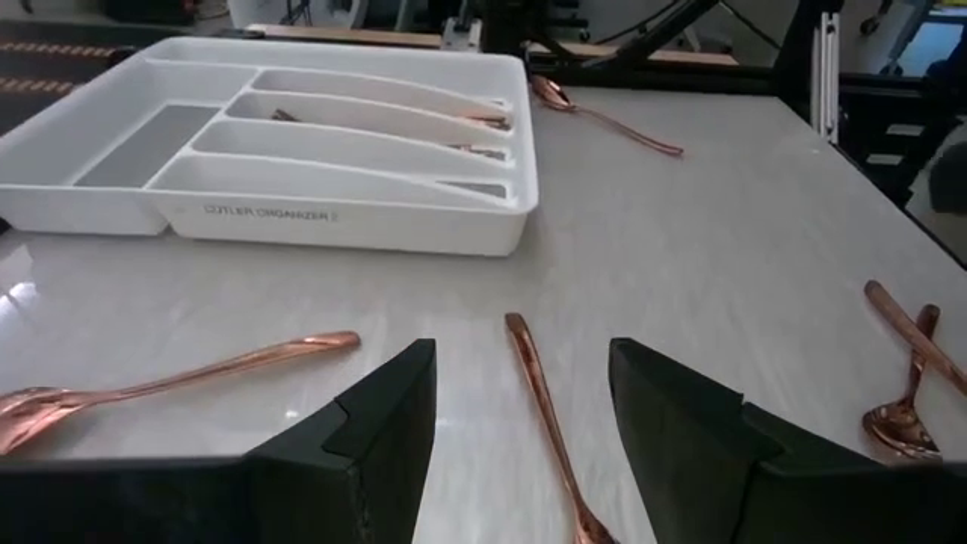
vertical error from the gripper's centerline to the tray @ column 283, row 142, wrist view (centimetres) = 2.2 up
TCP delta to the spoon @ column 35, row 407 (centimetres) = 23.1 to the left, 8.5 down and 10.4 forward
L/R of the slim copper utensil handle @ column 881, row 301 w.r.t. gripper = right
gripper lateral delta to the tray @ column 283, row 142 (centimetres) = 18.2 to the left
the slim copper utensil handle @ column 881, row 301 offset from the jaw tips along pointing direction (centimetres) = 21.3
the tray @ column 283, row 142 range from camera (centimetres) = 40.7
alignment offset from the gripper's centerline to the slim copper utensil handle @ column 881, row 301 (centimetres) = 26.1 to the right and 7.5 down
